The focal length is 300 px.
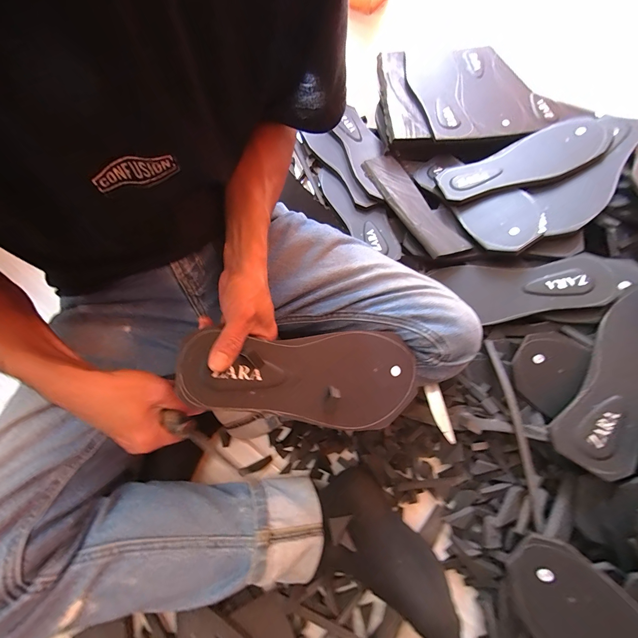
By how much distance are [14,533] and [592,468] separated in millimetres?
590

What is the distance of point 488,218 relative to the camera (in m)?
0.476

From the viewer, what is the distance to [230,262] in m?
0.320

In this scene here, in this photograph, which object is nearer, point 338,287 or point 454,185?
point 338,287

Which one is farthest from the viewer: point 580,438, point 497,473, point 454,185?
point 454,185

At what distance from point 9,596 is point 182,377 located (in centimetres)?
22.6

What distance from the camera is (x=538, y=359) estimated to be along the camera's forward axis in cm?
40.8

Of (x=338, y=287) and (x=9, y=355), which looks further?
(x=338, y=287)

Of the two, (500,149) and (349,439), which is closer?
(349,439)

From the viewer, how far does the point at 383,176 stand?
1.796 feet

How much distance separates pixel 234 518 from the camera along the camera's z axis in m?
0.339

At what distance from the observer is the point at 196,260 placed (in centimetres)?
35.5

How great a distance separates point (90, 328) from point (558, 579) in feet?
1.946

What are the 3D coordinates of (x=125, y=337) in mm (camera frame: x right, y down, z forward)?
(-233, 22, 360)

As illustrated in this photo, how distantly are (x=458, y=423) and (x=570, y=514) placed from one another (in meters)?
0.157

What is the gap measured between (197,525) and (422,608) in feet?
0.841

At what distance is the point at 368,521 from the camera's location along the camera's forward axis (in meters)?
0.349

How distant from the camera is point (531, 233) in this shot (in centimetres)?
43.3

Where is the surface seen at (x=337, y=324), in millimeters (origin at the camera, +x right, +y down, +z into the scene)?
(23, 7, 380)

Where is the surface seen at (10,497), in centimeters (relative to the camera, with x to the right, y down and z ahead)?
(-28.0, 16.2, 27.0)

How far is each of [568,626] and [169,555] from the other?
41.7 cm

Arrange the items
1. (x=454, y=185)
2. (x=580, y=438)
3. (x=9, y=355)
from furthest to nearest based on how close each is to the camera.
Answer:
1. (x=454, y=185)
2. (x=580, y=438)
3. (x=9, y=355)

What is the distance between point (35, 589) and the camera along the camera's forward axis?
0.838 ft
